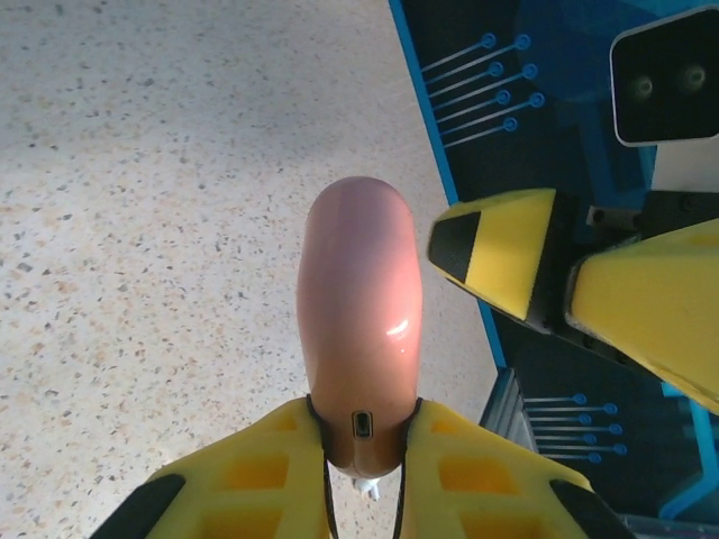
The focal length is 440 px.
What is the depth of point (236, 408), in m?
0.248
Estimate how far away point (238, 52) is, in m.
0.301
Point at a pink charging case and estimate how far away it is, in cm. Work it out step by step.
Position in the image: (360, 303)
Edges: (300, 336), (420, 336)
Apparent size = 420 - 300 = 120 px
Physical size ~ 2.0 cm
Depth = focal length * physical size / apparent size = 440 * 2.0 / 120 = 7.3 cm
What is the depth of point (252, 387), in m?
0.261
